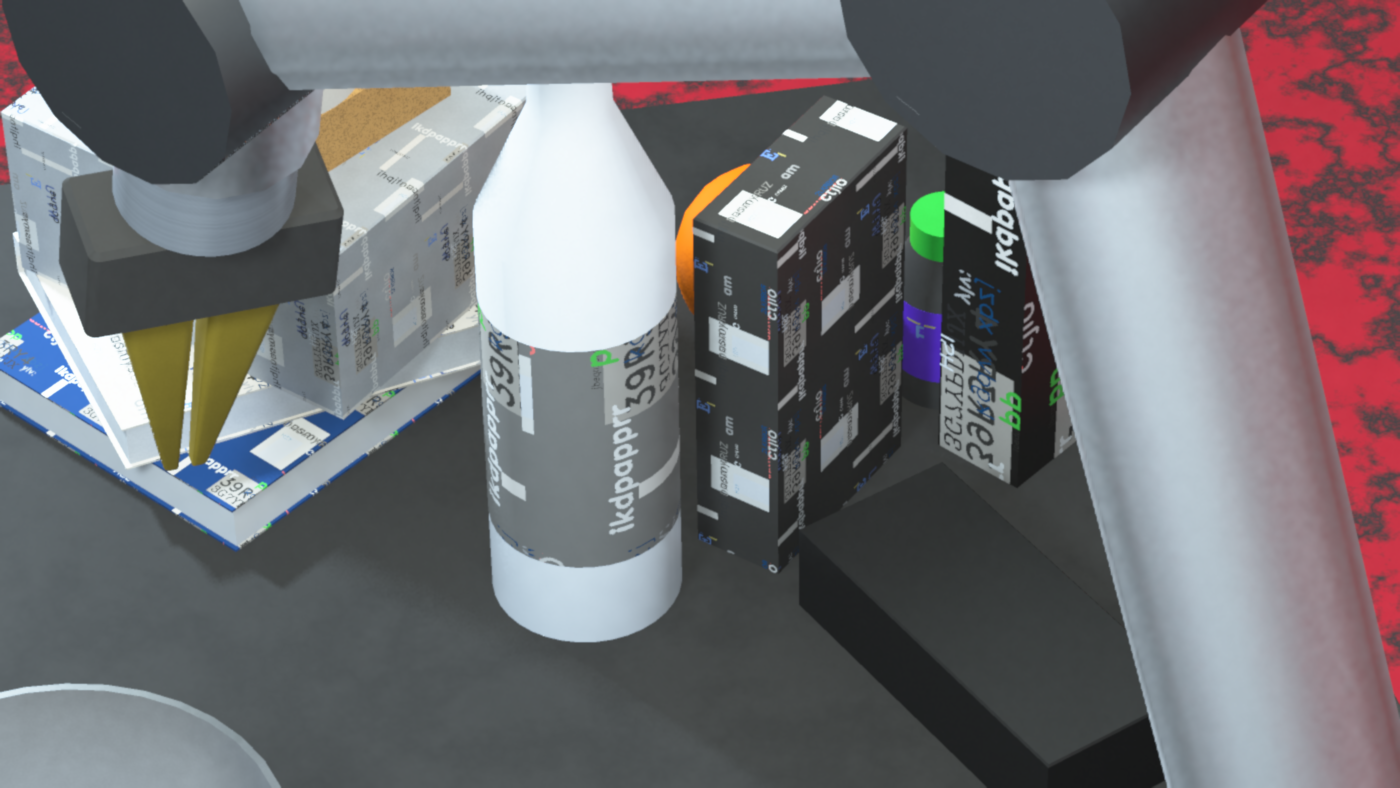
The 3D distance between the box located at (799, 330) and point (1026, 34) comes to 0.49 m.
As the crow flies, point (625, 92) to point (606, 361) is 1.53 m.
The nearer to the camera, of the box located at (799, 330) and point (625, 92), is the box located at (799, 330).
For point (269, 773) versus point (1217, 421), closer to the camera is point (1217, 421).
